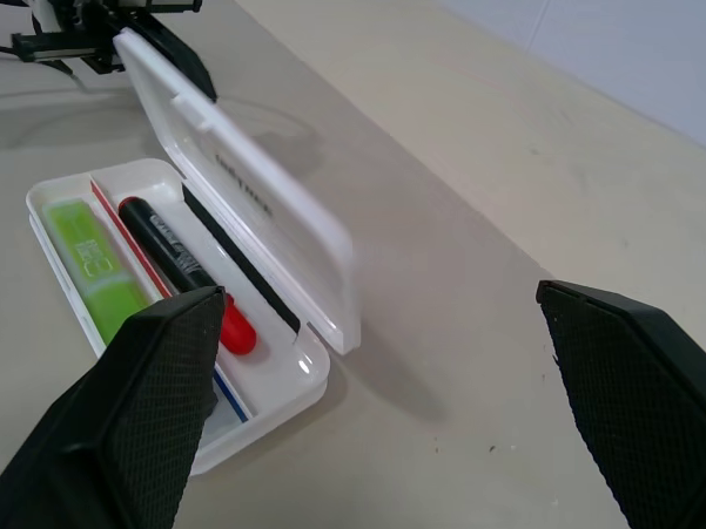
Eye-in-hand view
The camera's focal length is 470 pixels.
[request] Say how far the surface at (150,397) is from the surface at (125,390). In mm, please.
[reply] 6 mm
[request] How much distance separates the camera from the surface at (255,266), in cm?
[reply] 25.2 cm
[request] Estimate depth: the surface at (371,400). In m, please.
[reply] 0.234 m
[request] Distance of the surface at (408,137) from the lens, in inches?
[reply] 17.3 in
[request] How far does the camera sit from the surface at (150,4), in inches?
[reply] 11.1 in
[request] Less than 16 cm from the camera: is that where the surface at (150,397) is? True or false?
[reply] true
